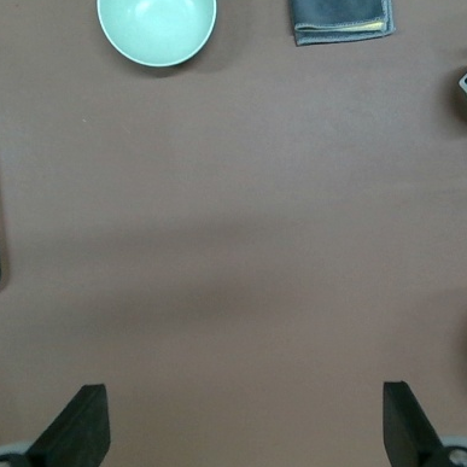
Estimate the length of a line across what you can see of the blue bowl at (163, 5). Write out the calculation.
True span: about 13.5 cm
Endpoints: (98, 5), (215, 5)
Span in pixels = 215 - 98 = 117 px
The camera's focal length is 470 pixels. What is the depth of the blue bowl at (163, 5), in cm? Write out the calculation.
Distance from the camera = focal length * true span / span in pixels = 470 * 13.5 / 117 = 54.2 cm
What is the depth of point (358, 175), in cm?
60.7
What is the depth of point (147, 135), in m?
0.599
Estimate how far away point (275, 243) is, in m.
0.616
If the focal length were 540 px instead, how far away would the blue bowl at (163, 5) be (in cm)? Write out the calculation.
Distance from the camera = focal length * true span / span in pixels = 540 * 13.5 / 117 = 62.3 cm
